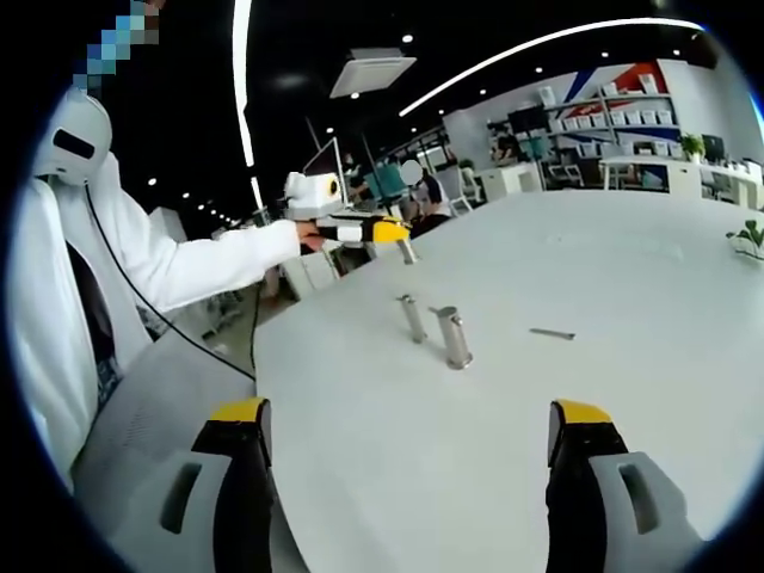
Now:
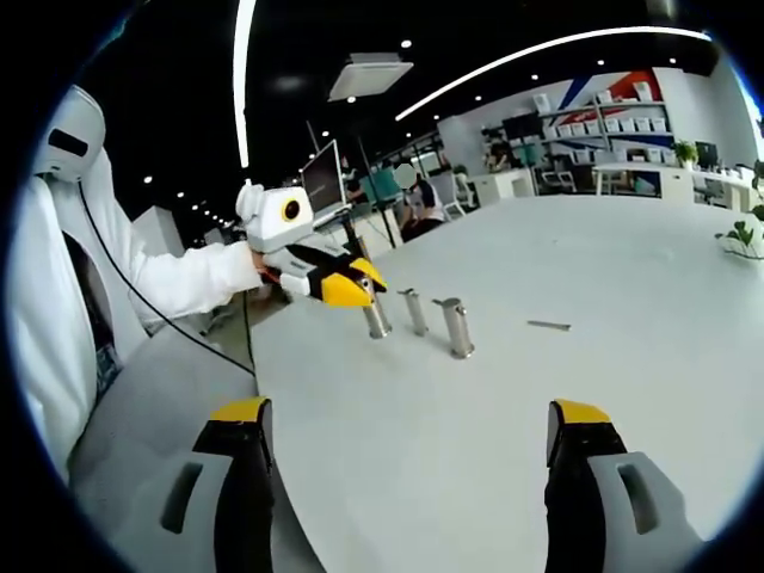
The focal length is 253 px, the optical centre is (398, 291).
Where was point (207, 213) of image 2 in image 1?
[213, 212]
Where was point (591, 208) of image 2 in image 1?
[597, 204]
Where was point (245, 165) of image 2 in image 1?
[250, 164]
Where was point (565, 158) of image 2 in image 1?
[571, 151]
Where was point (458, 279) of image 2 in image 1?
[461, 281]
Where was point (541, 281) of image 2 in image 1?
[545, 283]
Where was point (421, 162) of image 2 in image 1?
[428, 157]
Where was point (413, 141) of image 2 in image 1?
[419, 136]
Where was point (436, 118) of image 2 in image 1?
[441, 113]
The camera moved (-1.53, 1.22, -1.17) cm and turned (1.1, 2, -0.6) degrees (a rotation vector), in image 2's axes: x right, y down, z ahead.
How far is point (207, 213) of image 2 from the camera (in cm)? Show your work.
In image 1: (213, 212)
Lens distortion: too large to triangulate
Depth by eye ≈ 400.2 cm
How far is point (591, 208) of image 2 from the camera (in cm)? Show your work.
In image 1: (597, 204)
Lens distortion: too large to triangulate
Depth by eye ≈ 59.3 cm
